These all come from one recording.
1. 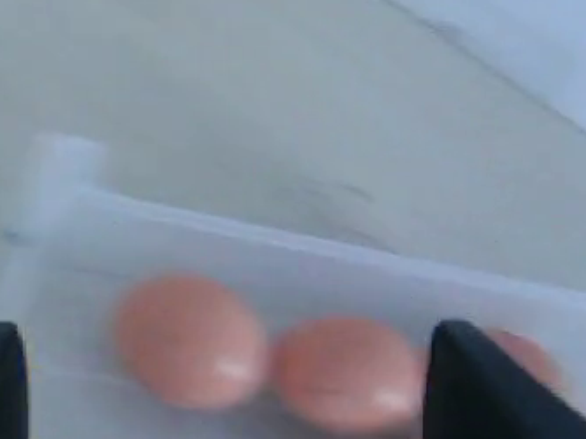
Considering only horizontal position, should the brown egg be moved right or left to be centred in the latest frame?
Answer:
Right
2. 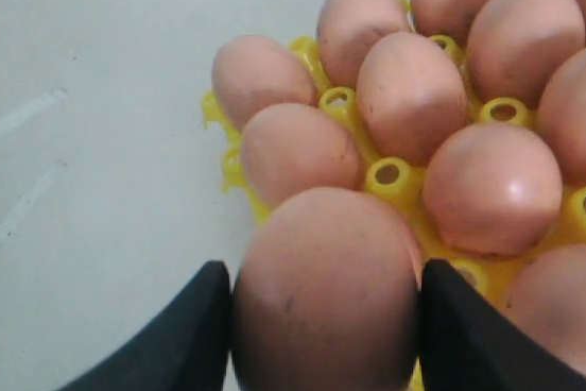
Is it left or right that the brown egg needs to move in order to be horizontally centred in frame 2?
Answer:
Left
